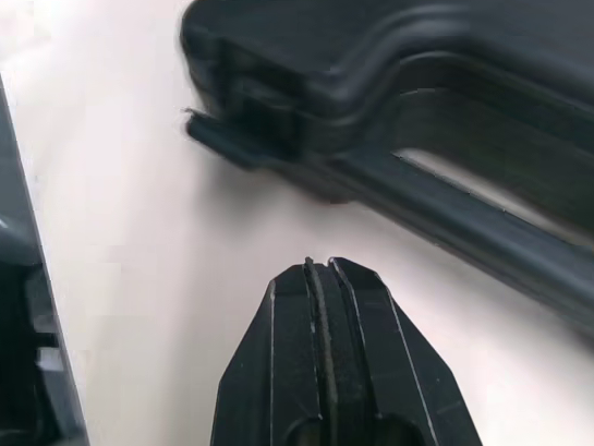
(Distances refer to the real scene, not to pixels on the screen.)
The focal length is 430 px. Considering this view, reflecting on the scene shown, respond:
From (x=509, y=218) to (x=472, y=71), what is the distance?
44 mm

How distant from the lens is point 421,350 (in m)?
0.065

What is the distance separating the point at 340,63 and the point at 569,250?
0.251 feet

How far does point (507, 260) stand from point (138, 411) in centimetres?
12.0

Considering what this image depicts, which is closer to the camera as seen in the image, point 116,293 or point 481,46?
point 481,46

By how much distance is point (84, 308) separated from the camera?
0.151 meters

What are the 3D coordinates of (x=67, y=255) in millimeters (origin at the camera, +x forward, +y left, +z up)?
(162, 88, -13)

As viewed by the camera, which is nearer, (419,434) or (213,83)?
(419,434)

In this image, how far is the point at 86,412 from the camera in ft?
0.447

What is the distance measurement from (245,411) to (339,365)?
0.59 inches

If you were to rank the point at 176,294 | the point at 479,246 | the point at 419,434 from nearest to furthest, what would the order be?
the point at 419,434 → the point at 479,246 → the point at 176,294

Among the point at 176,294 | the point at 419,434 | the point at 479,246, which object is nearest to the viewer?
the point at 419,434

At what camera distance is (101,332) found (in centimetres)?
14.7

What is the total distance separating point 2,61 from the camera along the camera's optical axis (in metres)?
0.213

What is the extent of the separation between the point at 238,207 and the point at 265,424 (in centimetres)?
11.3

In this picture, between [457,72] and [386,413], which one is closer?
[386,413]

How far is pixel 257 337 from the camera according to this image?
0.067 meters

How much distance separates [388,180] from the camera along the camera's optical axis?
121 mm

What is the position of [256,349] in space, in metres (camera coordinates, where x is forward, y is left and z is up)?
(0.066, 0.006, -0.020)

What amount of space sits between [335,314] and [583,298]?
0.071 meters

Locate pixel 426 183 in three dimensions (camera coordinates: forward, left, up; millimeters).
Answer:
(118, -36, 11)

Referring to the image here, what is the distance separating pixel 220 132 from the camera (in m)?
0.139

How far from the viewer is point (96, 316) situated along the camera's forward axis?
0.150 meters
